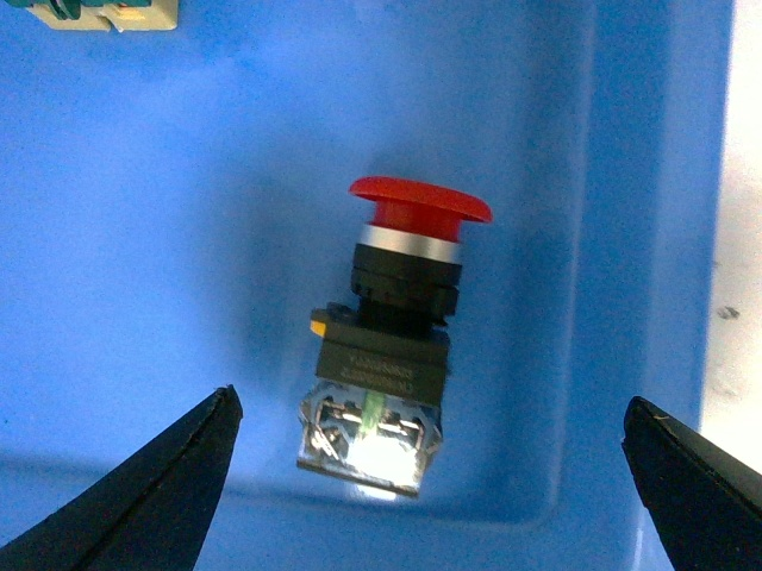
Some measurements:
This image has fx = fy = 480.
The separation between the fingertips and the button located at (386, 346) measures 2.0 centimeters.
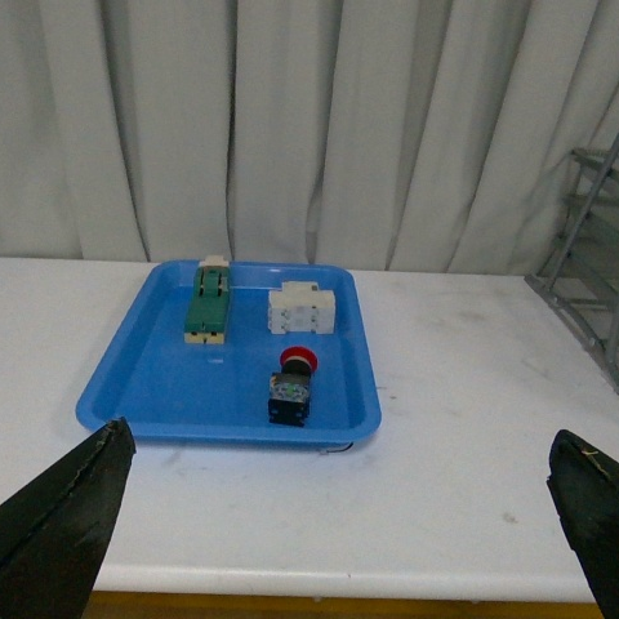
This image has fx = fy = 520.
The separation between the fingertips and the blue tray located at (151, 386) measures 44.2 centimeters.
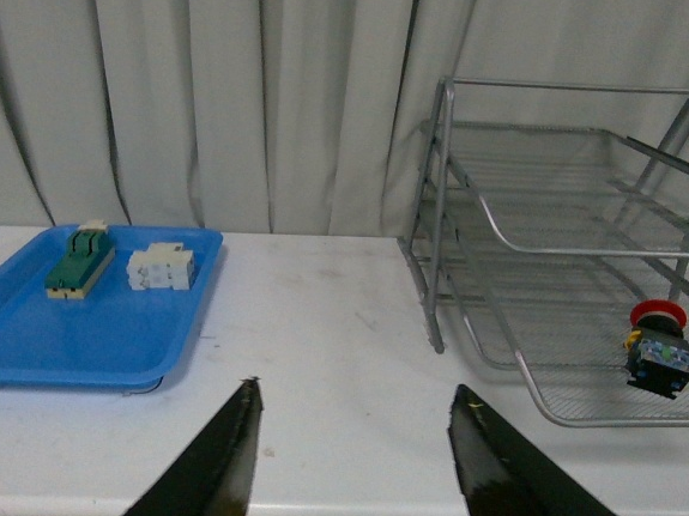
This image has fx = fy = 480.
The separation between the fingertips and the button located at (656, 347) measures 35.7 centimeters.
